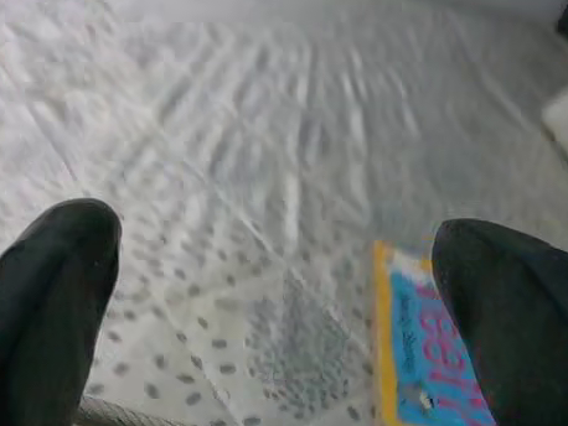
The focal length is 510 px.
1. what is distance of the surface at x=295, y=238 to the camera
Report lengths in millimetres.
roughly 389 millimetres
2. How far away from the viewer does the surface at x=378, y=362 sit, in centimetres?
roughly 30.6 centimetres
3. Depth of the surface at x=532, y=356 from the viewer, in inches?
roughly 2.9 inches
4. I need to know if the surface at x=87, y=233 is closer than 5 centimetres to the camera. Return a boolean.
false
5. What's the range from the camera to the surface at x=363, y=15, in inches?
roughly 40.2 inches
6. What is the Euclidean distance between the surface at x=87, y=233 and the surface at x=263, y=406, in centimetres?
roughly 21.1 centimetres
